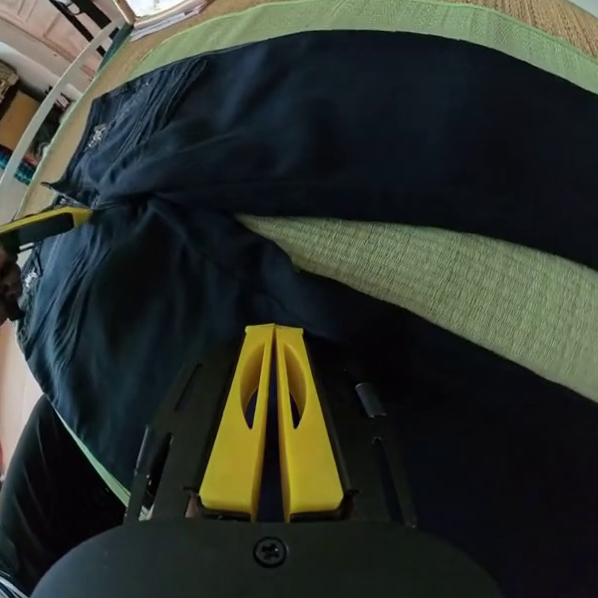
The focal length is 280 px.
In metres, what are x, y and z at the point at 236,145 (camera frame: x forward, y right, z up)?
(0.198, -0.045, 0.120)

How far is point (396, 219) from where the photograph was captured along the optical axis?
15.5 cm

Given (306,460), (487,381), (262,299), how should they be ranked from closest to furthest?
(306,460)
(487,381)
(262,299)

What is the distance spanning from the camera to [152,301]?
190 millimetres

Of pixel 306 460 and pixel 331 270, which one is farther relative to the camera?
pixel 331 270

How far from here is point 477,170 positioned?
0.476 ft

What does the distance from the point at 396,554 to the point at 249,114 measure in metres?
0.270

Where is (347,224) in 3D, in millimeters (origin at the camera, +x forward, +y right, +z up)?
(165, 29, 44)

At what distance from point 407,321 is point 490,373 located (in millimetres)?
51

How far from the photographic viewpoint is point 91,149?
12.35 inches

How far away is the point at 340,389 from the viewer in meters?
0.087

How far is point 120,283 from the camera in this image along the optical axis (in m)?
0.206

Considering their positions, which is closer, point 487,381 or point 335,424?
point 335,424

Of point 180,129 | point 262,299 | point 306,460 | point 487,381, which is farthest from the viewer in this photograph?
point 180,129

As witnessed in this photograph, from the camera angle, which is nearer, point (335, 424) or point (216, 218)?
point (335, 424)

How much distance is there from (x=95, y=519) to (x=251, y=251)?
33.6cm

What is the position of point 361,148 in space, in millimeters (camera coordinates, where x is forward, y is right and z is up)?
(171, 42, 99)

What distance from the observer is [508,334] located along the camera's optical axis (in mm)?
123

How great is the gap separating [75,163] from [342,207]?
426 mm

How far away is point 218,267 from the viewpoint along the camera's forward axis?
0.178 metres

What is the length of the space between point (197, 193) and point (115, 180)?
0.134 meters

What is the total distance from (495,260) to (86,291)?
0.321 m

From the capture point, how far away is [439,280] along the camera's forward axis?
5.57 inches
